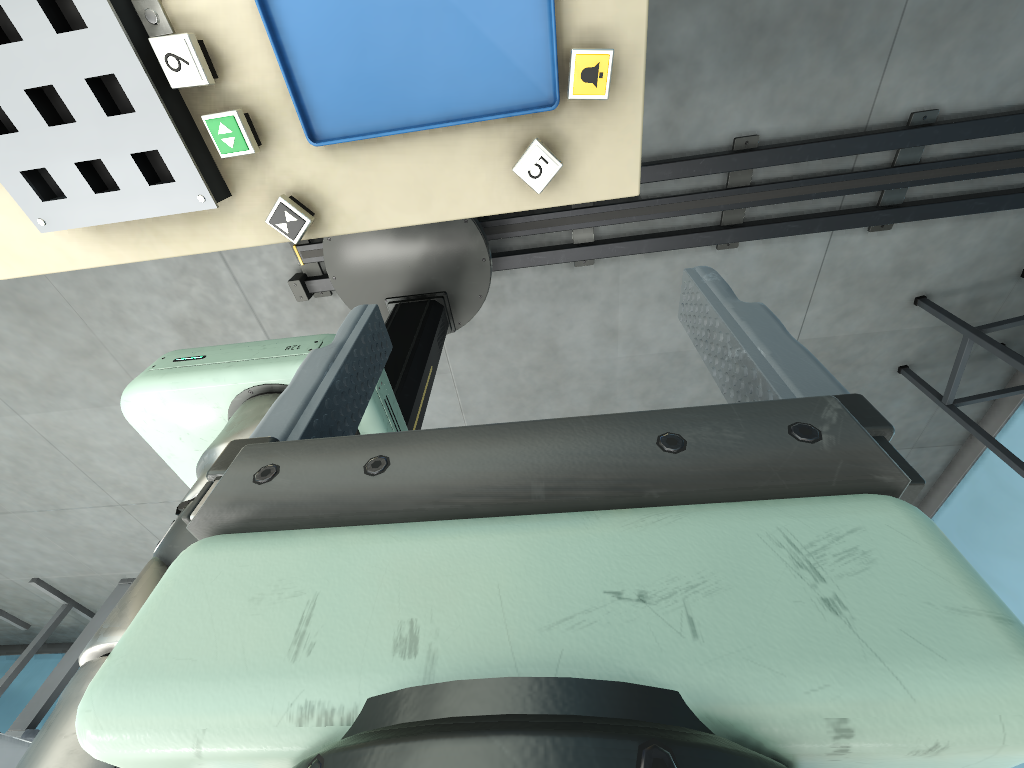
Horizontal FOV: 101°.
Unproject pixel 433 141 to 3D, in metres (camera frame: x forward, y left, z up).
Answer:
(0.400, 0.073, 0.227)

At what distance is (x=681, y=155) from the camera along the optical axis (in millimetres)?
1114

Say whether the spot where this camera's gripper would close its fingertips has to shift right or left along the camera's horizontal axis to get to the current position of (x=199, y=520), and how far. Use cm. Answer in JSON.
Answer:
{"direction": "left", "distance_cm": 5.8}

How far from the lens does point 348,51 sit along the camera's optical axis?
357 mm

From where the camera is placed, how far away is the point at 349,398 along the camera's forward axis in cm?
13.2

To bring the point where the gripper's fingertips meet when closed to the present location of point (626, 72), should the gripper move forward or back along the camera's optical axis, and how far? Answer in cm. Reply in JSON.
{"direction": "forward", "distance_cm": 20.4}

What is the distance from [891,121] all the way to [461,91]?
126.3cm

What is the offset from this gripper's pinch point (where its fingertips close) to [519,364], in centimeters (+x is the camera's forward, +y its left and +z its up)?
(137.2, -2.1, 4.2)

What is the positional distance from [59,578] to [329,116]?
3.637m

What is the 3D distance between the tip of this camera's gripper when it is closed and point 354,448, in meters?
0.098

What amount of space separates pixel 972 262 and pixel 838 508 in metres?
1.840

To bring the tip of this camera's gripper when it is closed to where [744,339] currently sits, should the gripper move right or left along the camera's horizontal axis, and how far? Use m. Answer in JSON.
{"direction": "right", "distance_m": 0.055}

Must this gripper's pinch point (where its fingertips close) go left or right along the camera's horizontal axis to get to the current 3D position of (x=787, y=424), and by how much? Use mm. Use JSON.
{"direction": "right", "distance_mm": 39}

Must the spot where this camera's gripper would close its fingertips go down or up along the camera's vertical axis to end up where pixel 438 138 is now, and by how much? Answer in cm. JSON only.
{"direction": "up", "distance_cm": 20.1}

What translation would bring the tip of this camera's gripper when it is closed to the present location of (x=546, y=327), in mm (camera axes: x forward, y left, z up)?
(1277, -110, 162)

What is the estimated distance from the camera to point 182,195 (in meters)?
0.401

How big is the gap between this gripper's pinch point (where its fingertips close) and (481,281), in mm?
955

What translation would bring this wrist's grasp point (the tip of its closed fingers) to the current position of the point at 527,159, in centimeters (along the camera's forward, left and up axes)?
(22.2, -0.8, 17.3)

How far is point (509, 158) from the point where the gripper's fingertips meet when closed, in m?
0.309

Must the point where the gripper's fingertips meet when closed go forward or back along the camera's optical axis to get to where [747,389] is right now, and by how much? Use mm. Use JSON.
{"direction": "back", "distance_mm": 54}
